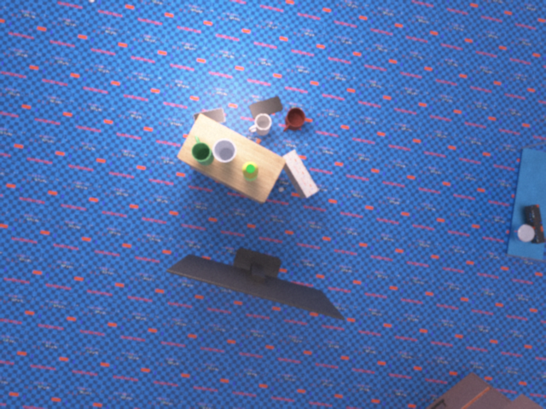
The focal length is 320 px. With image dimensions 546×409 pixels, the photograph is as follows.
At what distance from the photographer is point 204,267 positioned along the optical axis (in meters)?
1.216

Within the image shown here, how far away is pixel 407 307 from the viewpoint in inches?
61.19

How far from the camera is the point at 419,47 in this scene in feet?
5.189

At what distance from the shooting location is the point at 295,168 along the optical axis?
4.486 ft

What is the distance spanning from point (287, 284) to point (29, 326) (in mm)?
1181

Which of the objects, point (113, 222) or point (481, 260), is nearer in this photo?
point (113, 222)

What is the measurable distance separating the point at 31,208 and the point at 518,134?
2.375 metres

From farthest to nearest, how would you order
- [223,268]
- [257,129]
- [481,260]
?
[481,260] > [257,129] > [223,268]

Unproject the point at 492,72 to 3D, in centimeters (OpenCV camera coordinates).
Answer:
(111.1, -66.7, 160.6)

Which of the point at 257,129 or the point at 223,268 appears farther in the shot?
the point at 257,129

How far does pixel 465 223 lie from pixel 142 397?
175.6 centimetres

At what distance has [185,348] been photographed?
1.478 meters

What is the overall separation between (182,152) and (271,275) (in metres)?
0.705

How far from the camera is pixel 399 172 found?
1.563 metres

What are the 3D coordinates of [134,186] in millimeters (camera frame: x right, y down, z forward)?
(-644, -85, 1475)

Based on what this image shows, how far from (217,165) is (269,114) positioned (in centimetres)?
47.7

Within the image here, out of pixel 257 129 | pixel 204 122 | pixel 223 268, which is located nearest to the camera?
pixel 204 122

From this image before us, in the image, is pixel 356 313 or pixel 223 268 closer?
pixel 223 268

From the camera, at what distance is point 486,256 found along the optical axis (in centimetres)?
158.7

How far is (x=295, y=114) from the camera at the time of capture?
1.529 m

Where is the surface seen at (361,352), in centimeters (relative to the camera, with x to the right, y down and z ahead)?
(42.7, 71.6, 153.5)

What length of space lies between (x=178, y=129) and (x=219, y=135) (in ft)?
1.318

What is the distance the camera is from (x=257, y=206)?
1.512m
